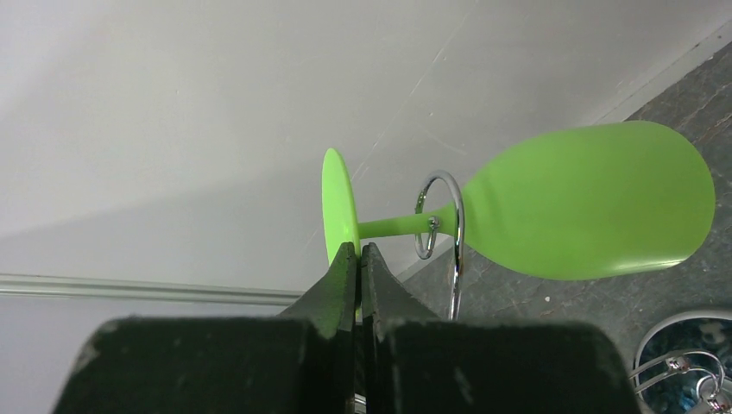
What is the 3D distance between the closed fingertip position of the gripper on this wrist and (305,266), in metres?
0.639

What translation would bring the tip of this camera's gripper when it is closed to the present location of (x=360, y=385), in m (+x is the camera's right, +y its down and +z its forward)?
(0.001, 0.020, -0.073)

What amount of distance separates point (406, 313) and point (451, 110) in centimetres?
39.8

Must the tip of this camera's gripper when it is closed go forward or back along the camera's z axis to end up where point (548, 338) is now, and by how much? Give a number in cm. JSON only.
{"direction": "back", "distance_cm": 11.7}

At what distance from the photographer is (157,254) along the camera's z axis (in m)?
0.660

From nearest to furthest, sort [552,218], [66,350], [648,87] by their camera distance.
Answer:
[552,218] < [648,87] < [66,350]

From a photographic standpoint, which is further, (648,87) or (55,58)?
(648,87)

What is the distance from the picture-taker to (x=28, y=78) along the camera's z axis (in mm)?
353

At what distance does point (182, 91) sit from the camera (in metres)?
0.382

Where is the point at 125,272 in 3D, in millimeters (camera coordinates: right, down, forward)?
(-456, 122, 708)

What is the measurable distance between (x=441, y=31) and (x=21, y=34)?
36.9cm

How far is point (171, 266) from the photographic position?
710mm

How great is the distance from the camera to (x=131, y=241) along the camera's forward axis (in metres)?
0.617

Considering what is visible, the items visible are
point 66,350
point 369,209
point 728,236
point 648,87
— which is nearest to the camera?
point 728,236

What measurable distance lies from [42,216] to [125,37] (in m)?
0.361

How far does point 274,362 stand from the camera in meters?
0.032

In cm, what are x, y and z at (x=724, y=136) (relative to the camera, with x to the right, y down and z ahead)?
(33.4, -6.6, 34.4)

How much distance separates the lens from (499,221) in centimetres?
14.9

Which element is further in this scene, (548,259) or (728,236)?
(728,236)

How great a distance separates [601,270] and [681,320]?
0.281 m

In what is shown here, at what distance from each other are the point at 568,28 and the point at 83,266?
2.707 ft

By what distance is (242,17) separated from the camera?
12.74 inches

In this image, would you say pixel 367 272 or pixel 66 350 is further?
pixel 66 350

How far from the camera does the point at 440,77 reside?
1.305 feet

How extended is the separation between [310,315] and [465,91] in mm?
393

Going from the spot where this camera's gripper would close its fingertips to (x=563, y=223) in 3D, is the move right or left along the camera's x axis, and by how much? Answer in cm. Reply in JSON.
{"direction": "right", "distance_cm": 7.7}

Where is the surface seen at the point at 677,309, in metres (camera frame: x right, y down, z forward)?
(0.301, 0.097, 0.355)
